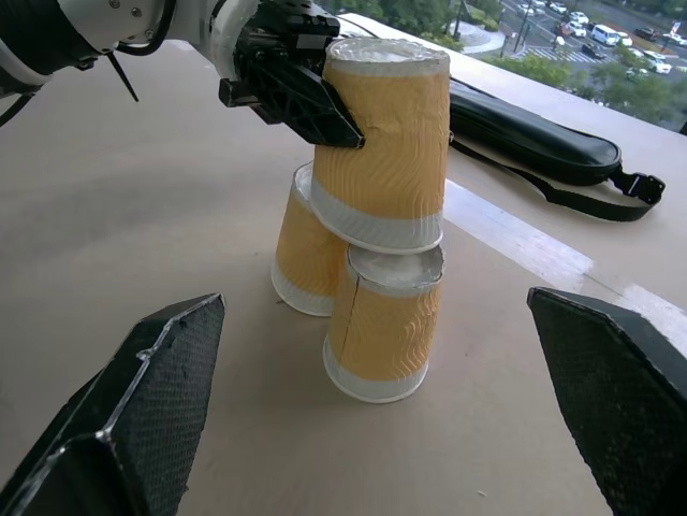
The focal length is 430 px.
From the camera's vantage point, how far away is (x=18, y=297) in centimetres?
27.7

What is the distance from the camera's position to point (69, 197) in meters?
0.359

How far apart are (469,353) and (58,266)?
0.292 m

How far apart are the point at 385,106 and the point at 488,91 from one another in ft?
1.594

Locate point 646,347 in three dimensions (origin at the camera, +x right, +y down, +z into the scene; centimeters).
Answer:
(4.9, 1.4, 6.6)

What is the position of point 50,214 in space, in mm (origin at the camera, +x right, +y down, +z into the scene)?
(-234, -38, 341)

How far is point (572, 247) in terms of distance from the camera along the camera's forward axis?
0.365 meters

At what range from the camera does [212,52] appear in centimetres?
24.1

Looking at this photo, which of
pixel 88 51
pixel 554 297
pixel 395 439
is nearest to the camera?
pixel 554 297

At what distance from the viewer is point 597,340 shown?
7.6cm

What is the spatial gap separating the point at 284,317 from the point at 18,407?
153mm

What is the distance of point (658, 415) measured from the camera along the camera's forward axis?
61 millimetres

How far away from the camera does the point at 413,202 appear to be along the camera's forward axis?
199mm

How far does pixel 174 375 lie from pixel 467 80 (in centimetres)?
65.6

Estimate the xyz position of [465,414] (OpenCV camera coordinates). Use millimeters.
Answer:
(72, 88, 241)

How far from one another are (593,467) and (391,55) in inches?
6.65

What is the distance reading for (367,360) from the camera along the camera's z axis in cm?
22.9

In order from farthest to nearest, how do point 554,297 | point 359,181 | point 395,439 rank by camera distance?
point 395,439 → point 359,181 → point 554,297

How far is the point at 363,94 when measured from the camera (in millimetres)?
183

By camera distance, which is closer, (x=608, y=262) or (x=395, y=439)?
(x=395, y=439)

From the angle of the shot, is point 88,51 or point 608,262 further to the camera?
point 608,262

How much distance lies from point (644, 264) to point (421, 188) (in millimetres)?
272

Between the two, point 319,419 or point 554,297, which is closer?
point 554,297
